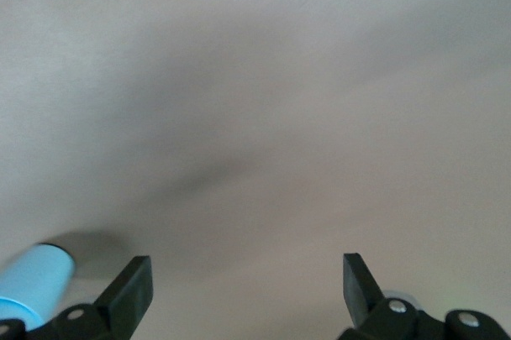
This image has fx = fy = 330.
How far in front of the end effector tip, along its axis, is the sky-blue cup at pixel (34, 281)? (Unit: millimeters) 165
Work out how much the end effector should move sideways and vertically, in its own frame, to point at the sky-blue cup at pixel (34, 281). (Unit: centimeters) left 23.6 / down 10.9
